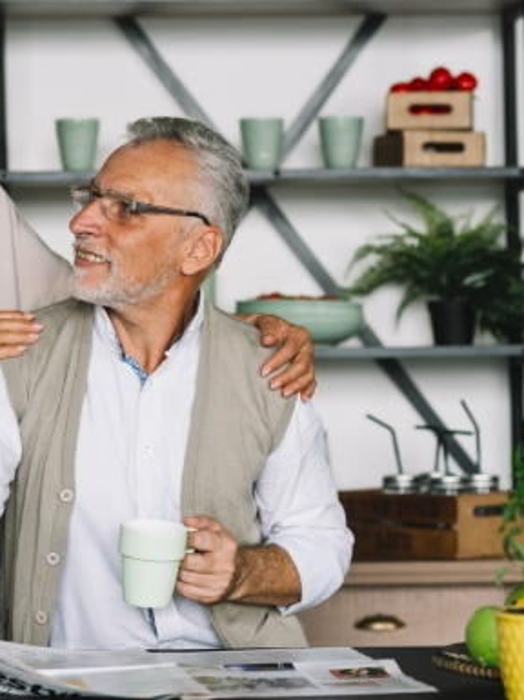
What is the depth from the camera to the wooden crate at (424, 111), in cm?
361.1
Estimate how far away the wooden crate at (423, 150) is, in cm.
361.1
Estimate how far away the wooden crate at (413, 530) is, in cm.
341.2
